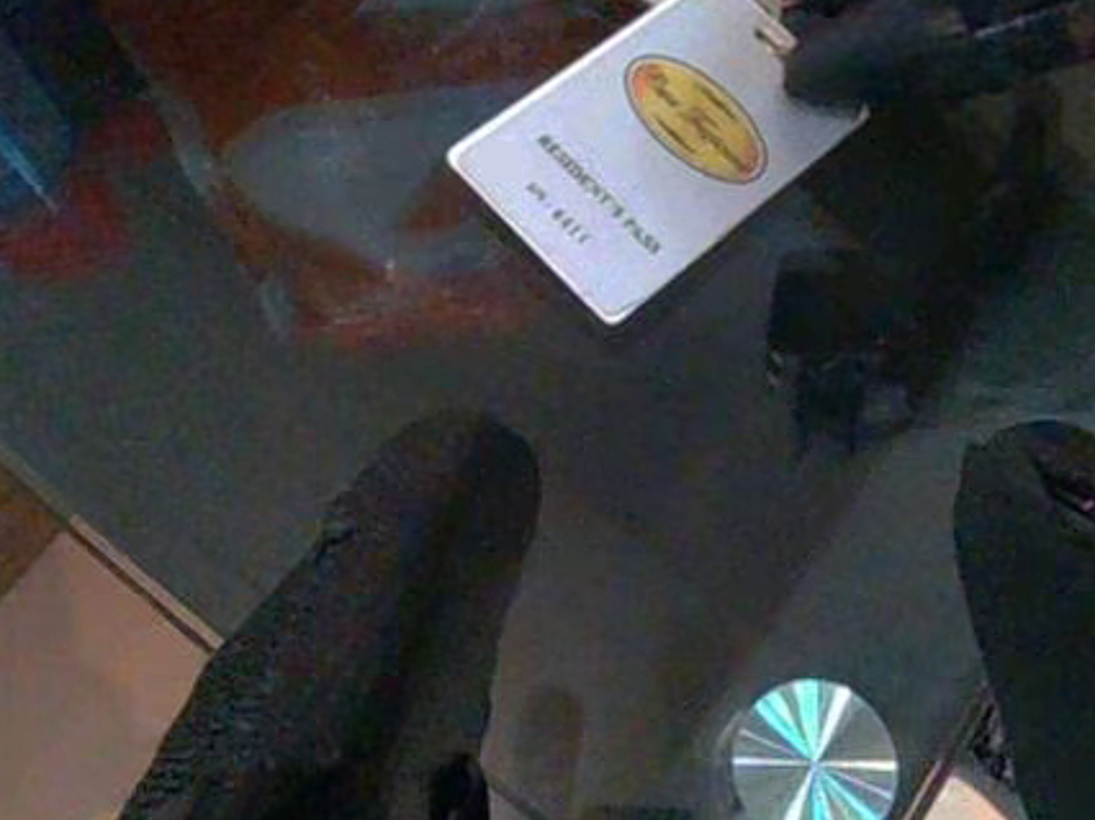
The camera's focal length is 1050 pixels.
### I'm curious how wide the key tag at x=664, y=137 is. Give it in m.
Close to 0.055 m.

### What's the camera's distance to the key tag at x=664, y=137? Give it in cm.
That's 24.2 cm.

